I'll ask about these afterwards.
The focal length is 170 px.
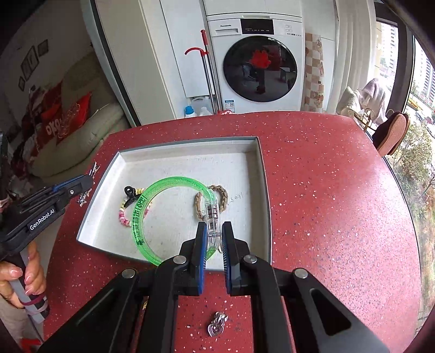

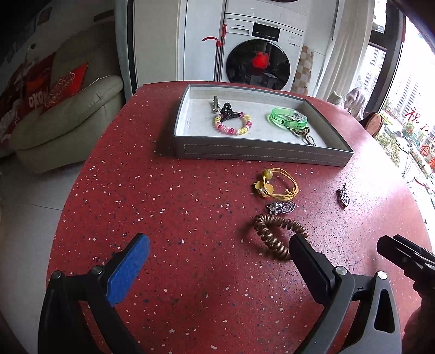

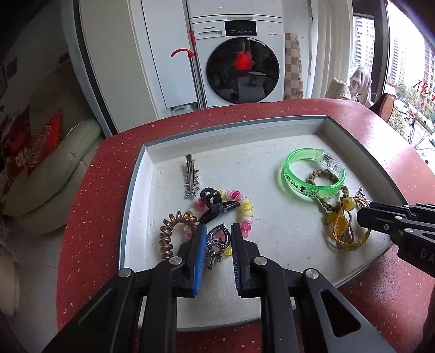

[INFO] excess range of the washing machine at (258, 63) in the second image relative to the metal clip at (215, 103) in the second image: 65.9 cm
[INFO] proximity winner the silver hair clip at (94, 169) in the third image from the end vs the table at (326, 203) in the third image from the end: The table
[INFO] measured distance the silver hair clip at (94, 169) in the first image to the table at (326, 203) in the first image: 51.9 cm
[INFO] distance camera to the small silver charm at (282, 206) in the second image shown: 17.6 cm
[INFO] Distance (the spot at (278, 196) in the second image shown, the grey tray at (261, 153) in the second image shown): 6.8 cm
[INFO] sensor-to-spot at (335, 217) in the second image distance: 17.9 cm
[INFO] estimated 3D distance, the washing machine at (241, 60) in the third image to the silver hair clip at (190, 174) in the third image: 103.9 cm
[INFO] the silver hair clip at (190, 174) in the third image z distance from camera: 19.5 cm
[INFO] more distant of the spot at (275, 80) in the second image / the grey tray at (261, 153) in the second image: The spot at (275, 80) in the second image
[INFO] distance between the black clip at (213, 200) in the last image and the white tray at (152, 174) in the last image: 11.0 cm
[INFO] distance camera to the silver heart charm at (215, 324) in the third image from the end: 14.0 cm
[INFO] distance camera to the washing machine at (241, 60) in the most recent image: 84.5 cm
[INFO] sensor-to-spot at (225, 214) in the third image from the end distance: 22.7 cm
